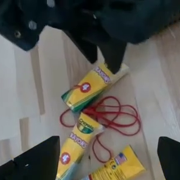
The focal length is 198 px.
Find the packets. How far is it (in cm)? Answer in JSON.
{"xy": [79, 149], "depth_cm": 24.6}
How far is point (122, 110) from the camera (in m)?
0.269
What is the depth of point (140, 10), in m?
0.113
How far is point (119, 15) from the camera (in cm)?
12.0
